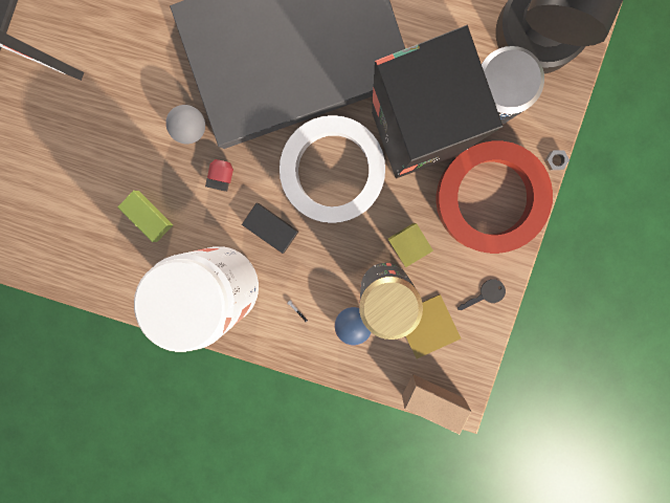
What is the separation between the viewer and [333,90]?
1.762 feet

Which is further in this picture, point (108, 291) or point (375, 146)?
point (108, 291)

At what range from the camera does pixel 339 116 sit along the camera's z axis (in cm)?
53.9

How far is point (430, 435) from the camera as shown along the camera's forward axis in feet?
3.976

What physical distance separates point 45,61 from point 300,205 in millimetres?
255

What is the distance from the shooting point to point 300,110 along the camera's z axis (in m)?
0.540

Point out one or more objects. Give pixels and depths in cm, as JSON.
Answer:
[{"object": "box", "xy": [436, 403], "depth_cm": 54.0}, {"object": "nut", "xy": [562, 157], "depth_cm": 54.7}, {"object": "can", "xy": [389, 302], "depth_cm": 43.9}]

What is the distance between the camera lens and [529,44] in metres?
0.513

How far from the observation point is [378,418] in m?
1.216

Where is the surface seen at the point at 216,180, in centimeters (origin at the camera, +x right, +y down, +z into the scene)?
(-12.5, -7.4, 55.8)

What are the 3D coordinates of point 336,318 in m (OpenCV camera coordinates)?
(0.002, 0.070, 0.556)

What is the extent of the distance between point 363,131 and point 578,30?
20.8 cm

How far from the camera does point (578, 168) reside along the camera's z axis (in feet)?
3.772

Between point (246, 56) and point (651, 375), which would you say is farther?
point (651, 375)

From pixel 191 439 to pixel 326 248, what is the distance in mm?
871

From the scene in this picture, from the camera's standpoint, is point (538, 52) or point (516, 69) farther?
point (538, 52)

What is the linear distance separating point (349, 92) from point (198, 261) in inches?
8.96

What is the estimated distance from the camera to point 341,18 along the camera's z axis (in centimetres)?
53.1
